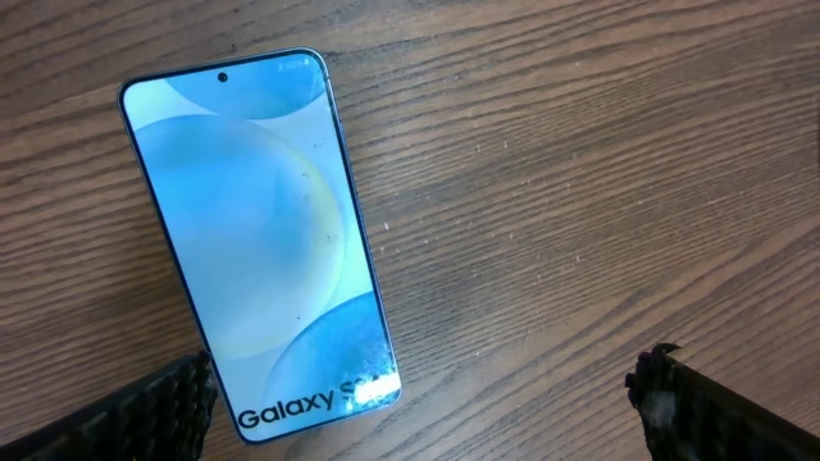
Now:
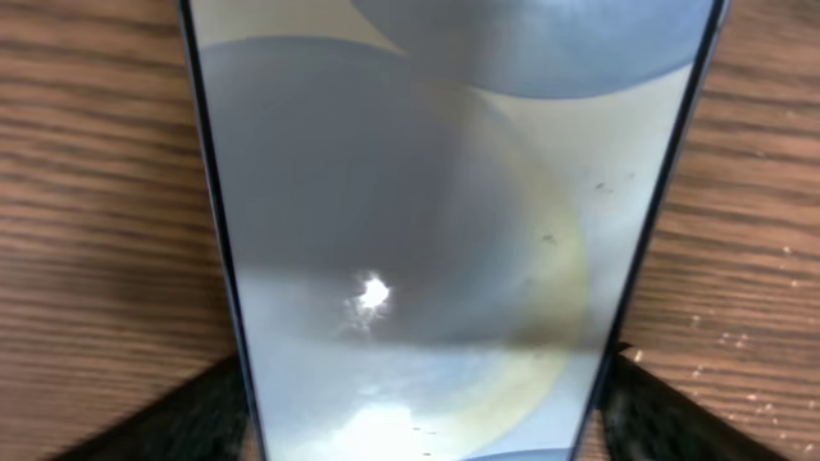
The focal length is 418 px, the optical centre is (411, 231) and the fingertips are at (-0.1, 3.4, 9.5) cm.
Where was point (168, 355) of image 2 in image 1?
[155, 339]
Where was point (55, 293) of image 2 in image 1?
[83, 327]
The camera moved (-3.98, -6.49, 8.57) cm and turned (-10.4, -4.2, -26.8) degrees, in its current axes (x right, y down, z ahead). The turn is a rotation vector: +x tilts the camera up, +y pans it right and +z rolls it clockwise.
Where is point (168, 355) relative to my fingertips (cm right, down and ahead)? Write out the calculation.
Match in image 1: (155, 339)
Lens distortion: small
Without the rotation = (155, 339) rotated by (10.4, 4.2, 26.8) degrees = (193, 148)
Parallax in y = 148 - 355 = -207 px
Pixels from centre = 148 - 231 = -83 px
Depth = (focal length * move down - pixels from centre * move ahead) / parallax = (418 * (-6.49) - (-83) * 8.57) / (-207) = (-2712.82 - (-711.31)) / (-207) = -2001.51 / (-207) = 9.7 cm
Right of the camera = (x - centre x) * depth / focal length = (168 - 411) * 9.7 / 418 = -5.6 cm
Down from the camera = (y - centre y) * depth / focal length = (355 - 231) * 9.7 / 418 = 2.9 cm
From the fingertips = (right, down, depth) - fingertips = (-5.6, 2.9, 9.7) - (-0.1, 3.4, 9.5) = (-5.5, -0.5, 0.2) cm
Between the fingers? no
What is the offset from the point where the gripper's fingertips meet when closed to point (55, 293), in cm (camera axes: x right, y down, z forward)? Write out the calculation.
Match in image 1: (83, 327)
Lens distortion: small
Without the rotation = (83, 327) rotated by (10.4, 4.2, 26.8) degrees = (136, 106)
Parallax in y = 106 - 293 = -187 px
Pixels from centre = 106 - 231 = -125 px
Depth = (focal length * move down - pixels from centre * move ahead) / parallax = (418 * (-6.49) - (-125) * 8.57) / (-187) = (-2712.82 - (-1071.25)) / (-187) = -1641.57 / (-187) = 8.8 cm
Right of the camera = (x - centre x) * depth / focal length = (55 - 411) * 8.8 / 418 = -7.5 cm
Down from the camera = (y - centre y) * depth / focal length = (293 - 231) * 8.8 / 418 = 1.3 cm
From the fingertips = (right, down, depth) - fingertips = (-7.5, 1.3, 8.8) - (-0.1, 3.4, 9.5) = (-7.4, -2.1, -0.7) cm
Between the fingers? no
